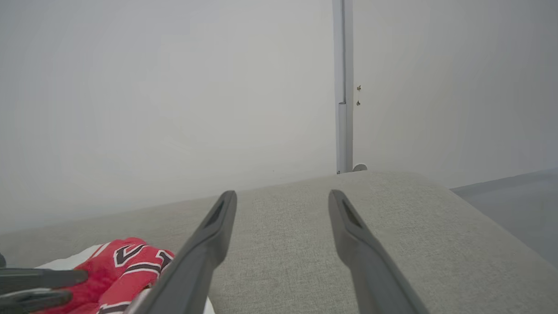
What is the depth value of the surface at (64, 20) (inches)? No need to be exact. 16 in
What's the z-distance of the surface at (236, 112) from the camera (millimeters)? 534 mm
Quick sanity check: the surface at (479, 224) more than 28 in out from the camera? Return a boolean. False
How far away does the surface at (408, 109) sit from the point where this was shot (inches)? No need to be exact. 25 in
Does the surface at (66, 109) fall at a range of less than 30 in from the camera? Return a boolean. True
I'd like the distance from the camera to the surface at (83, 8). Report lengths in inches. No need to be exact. 16 in
